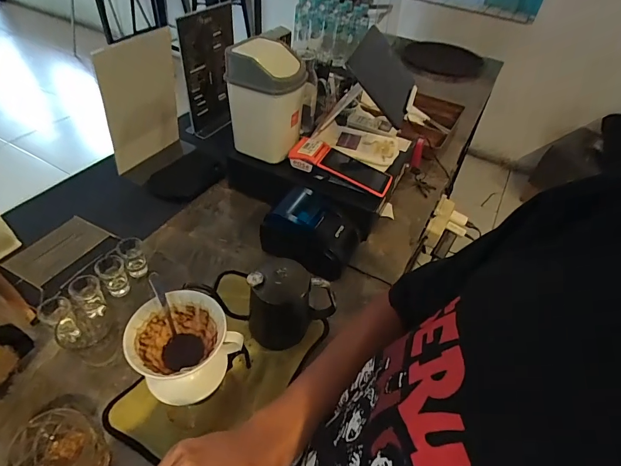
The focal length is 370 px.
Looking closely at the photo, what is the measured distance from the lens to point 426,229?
904 millimetres

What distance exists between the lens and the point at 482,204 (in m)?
2.58

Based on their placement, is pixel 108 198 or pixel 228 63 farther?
pixel 108 198

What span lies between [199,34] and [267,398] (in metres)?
0.85

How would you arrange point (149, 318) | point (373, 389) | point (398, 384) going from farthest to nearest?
point (149, 318), point (373, 389), point (398, 384)

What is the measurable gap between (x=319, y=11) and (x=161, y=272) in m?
1.15

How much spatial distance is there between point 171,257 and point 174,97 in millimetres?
455

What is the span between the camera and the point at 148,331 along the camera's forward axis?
1.515ft

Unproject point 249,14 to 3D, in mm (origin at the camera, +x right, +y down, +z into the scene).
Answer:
(-407, -1461, 2512)

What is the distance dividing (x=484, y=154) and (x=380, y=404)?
2.73m

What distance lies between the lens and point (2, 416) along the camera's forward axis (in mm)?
509

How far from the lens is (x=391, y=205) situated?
927mm

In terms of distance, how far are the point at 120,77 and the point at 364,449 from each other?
0.82 meters

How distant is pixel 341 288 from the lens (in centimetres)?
74.9

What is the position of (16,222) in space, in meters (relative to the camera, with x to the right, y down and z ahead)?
(-0.757, -0.028, 0.964)

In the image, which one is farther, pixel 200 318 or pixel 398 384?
pixel 200 318

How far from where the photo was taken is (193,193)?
0.91 m

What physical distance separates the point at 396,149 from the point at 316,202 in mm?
279

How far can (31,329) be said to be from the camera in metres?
0.62

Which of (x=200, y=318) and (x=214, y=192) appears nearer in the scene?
(x=200, y=318)

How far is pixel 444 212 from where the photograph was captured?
3.148 ft

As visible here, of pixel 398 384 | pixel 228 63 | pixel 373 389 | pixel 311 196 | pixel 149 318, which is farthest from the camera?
pixel 311 196

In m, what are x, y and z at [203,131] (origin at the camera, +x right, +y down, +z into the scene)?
(-0.306, -0.292, 1.076)
